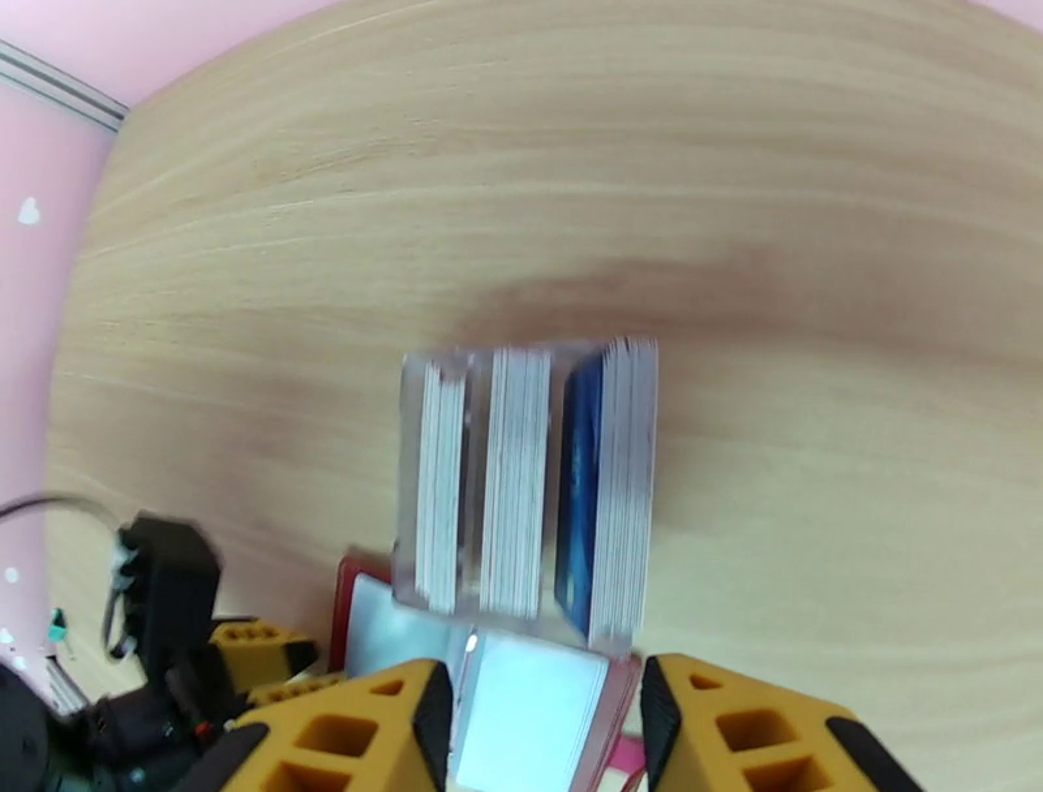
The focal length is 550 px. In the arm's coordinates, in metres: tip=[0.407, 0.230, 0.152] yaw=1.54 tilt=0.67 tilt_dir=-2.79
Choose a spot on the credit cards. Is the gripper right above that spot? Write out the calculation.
Credit cards: at (606, 489)
Spot straight below the gripper: (611, 608)
Offset right in the image ≈ -0.001 m
Offset up in the image ≈ 0.035 m
Image right, in the arm's axes = (cos(yaw), sin(yaw)) = (cos(1.54), sin(1.54)) = (0.031, 1.000)
Image up, in the arm's axes = (-sin(yaw), cos(yaw)) = (-1.000, 0.031)
Move = offset right × image right + offset up × image up = -0.001 × (0.031, 1.000) + 0.035 × (-1.000, 0.031) = (-0.035, 0.000) m
Target = tip + move = (0.407, 0.230) + (-0.035, 0.000) = (0.372, 0.230) m
Length of the move = √((-0.035)² + 0.000²) = 0.035 m
Lined up (within 0.02 m)? 0.035 ≥ 0.02, so no
